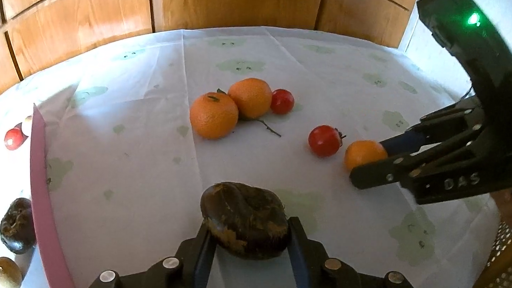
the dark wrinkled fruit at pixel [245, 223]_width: 4 cm
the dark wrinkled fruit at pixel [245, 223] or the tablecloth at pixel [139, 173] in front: The dark wrinkled fruit
